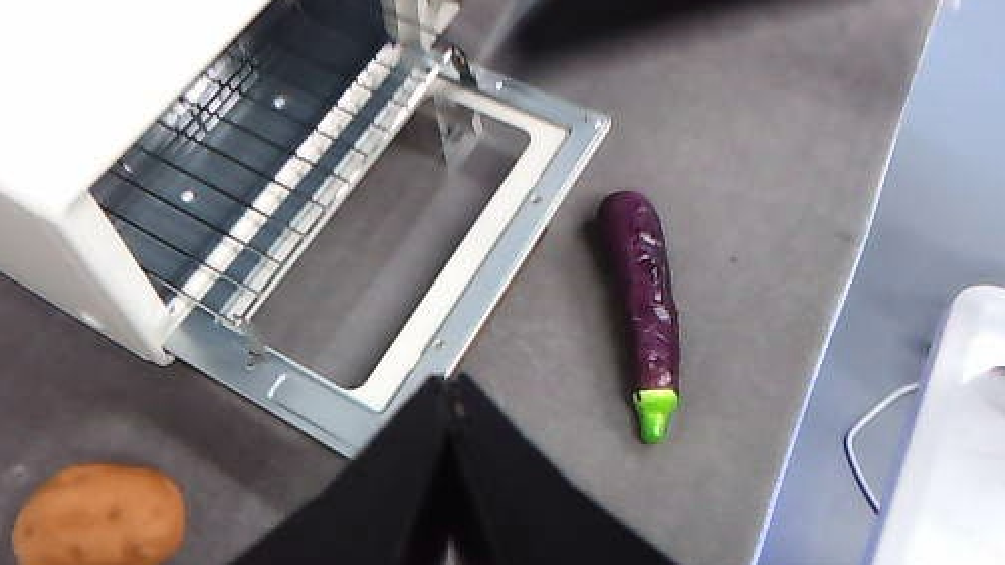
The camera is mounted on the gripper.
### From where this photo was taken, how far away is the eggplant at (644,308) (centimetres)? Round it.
about 57 cm

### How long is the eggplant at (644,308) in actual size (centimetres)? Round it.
about 16 cm

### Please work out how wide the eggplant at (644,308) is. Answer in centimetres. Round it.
about 4 cm

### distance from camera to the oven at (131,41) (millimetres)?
about 468 mm

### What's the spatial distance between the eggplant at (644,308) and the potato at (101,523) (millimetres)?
about 338 mm

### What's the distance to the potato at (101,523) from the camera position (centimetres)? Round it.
about 50 cm

